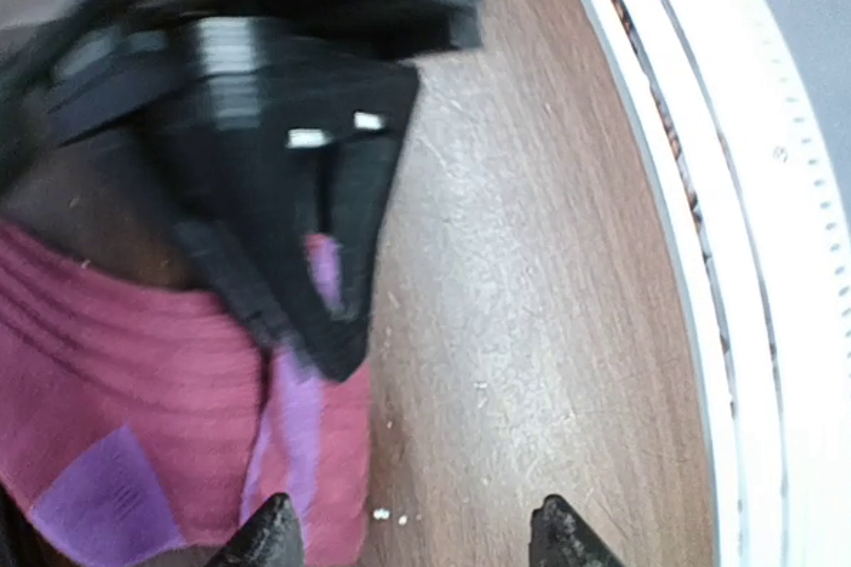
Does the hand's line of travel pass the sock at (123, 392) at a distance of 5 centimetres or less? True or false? False.
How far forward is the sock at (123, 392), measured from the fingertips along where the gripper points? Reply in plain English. The forward offset of the sock at (123, 392) from the gripper's fingertips along the gripper's axis is 35 millimetres.
